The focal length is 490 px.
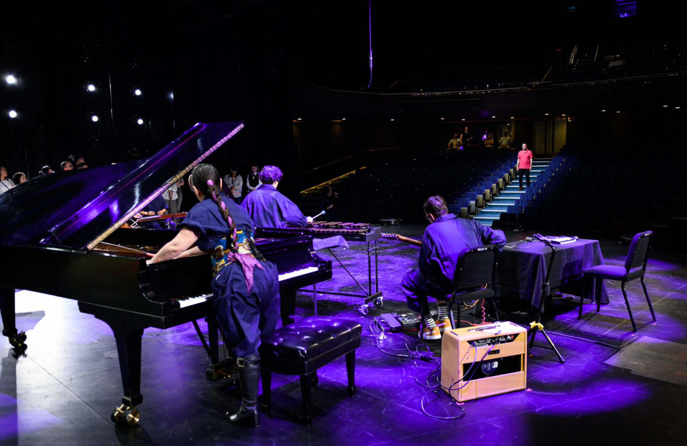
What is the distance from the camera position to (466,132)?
20.0 metres

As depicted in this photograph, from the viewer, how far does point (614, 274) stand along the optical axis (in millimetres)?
4055

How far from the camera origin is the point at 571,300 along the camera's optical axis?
4988 mm

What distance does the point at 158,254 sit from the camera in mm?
2430

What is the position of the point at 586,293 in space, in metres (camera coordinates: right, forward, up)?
(2.33, 4.71, -0.67)

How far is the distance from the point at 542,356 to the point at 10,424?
3313 millimetres

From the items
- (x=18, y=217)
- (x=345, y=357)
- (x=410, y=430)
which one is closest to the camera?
(x=410, y=430)

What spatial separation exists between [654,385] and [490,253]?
1.25m

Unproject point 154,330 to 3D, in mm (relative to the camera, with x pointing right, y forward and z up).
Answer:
(-1653, 4289, -934)

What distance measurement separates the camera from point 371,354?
11.8 feet

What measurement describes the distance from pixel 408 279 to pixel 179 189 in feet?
24.3

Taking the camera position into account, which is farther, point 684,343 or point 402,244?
point 402,244

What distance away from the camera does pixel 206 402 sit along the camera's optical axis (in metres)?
2.85

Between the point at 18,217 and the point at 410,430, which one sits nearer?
the point at 410,430

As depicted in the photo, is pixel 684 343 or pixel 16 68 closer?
pixel 684 343

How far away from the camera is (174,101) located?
416 inches

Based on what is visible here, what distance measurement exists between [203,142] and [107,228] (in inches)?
33.8

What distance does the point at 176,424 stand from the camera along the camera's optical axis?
8.49 feet

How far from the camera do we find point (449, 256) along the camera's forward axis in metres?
3.47

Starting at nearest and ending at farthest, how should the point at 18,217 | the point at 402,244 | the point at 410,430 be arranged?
the point at 410,430
the point at 18,217
the point at 402,244

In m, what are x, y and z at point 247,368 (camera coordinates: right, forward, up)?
(-0.49, 2.48, -0.74)

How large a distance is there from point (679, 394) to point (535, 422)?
1030 millimetres

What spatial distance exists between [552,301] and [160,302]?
3987 millimetres
